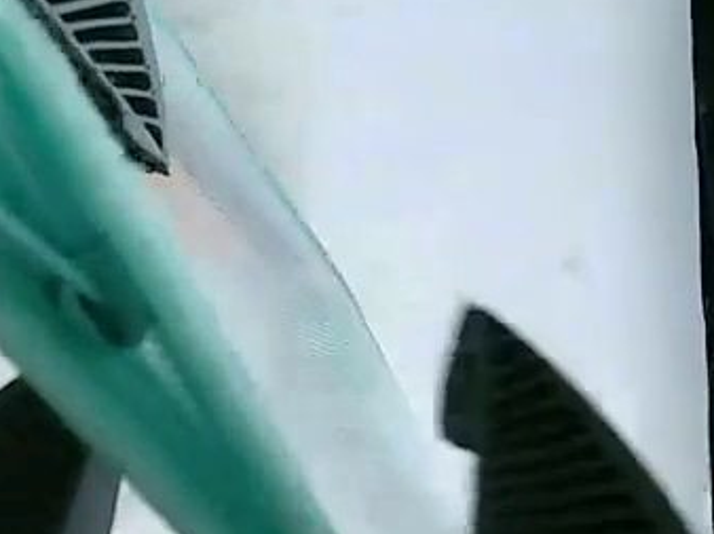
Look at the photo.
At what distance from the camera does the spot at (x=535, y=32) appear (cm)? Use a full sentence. The depth of the spot at (x=535, y=32) is 43.0 cm.
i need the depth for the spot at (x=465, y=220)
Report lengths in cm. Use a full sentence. The spot at (x=465, y=220) lies at roughly 40.4 cm from the camera.
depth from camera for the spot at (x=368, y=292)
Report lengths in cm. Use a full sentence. The spot at (x=368, y=292) sits 37.3 cm from the camera.
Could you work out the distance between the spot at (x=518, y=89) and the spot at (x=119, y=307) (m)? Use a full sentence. The straight-line distance between the spot at (x=518, y=89) and the spot at (x=119, y=307) is 0.342 m.
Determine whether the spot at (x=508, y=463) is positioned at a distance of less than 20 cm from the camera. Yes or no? Yes
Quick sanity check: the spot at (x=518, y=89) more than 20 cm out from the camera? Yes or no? Yes
